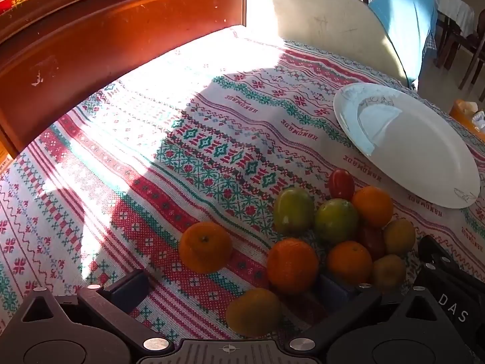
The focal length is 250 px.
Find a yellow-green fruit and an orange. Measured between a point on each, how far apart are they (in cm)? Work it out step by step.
Yellow-green fruit: at (254, 314), depth ≈ 12.2 cm
Orange: at (204, 248), depth ≈ 13.8 cm
Difference across the image ≈ 4.3 cm
Depth difference = 13.8 - 12.2 = 1.6 cm
Total distance = √(difference across the image² + depth difference²) = √(4.3² + 1.6²) = 4.6 cm
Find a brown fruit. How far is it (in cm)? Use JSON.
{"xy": [388, 269], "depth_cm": 13.0}
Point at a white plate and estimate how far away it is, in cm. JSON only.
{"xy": [397, 132], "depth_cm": 22.7}
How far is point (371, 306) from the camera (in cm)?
7.7
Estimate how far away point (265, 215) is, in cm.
17.5
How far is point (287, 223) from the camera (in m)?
0.155
